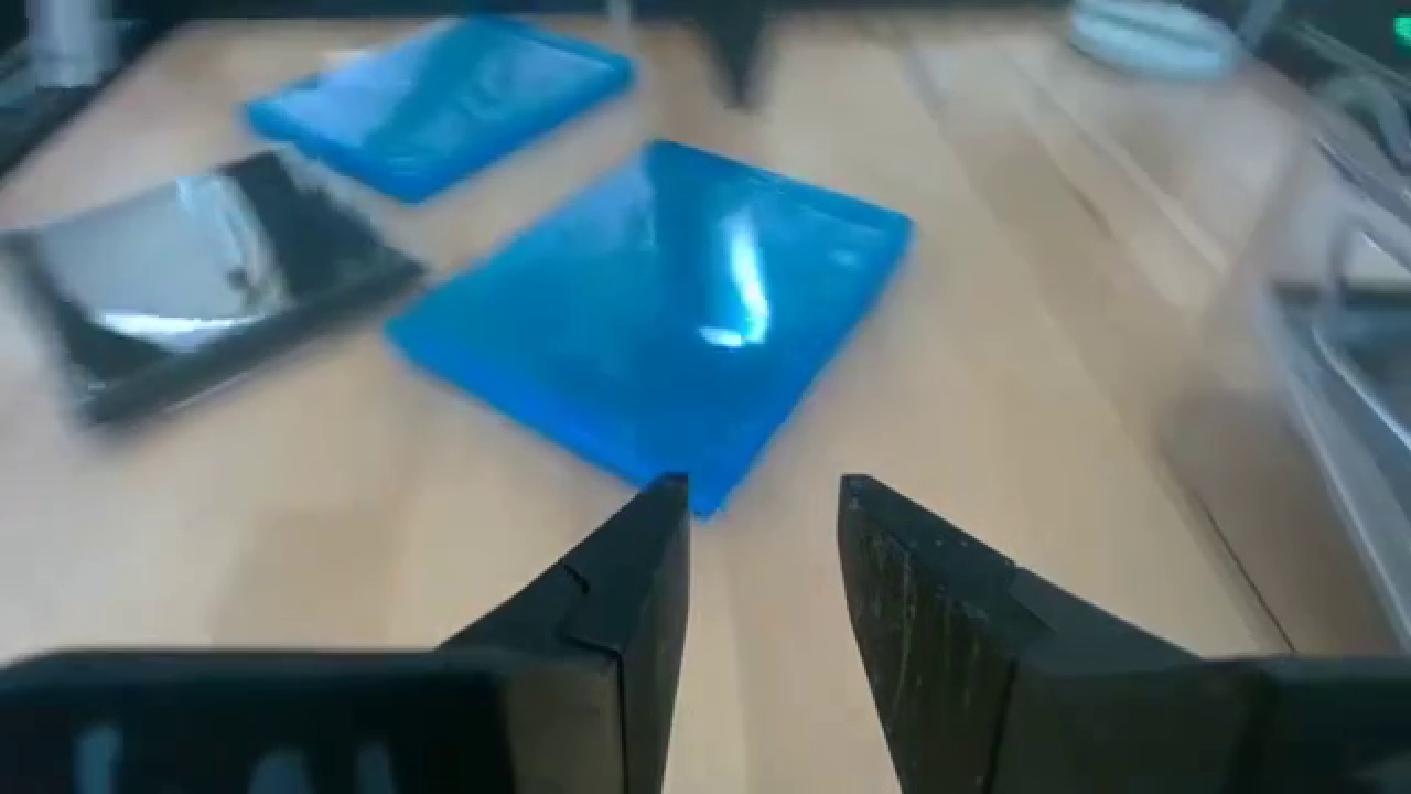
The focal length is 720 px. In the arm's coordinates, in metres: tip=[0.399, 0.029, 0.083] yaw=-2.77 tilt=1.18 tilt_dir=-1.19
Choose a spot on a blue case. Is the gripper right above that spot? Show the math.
Blue case: at (408, 117)
Where the gripper would land: (753, 746)
Offset right in the picture: about -0.167 m
Offset up in the picture: about 0.301 m
Picture right, in the arm's axes = (cos(yaw), sin(yaw)) = (cos(-2.77), sin(-2.77)) = (-0.932, -0.363)
Picture up, in the arm's axes = (-sin(yaw), cos(yaw)) = (0.363, -0.932)
Move = offset right * picture right + offset up * picture up = -0.167 * (-0.932, -0.363) + 0.301 * (0.363, -0.932) = (0.265, -0.220) m
Target = tip + move = (0.399, 0.029) + (0.265, -0.220) = (0.664, -0.191) m
Distance to move = sqrt(0.265^2 + (-0.220)^2) = 0.344 m
Lined up (within 0.02 m)? 0.344 >= 0.02, so no
